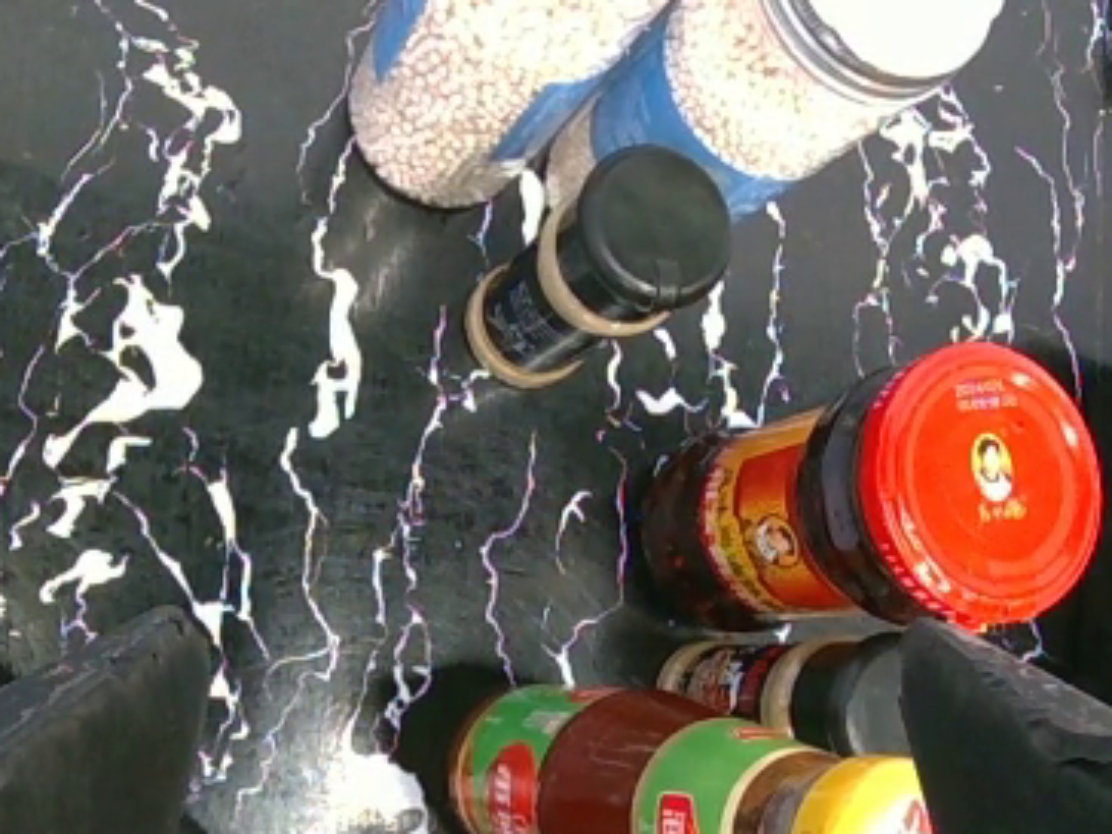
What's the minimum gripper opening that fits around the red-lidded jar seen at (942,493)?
~0.057 m
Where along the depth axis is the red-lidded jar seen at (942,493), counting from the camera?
~0.270 m
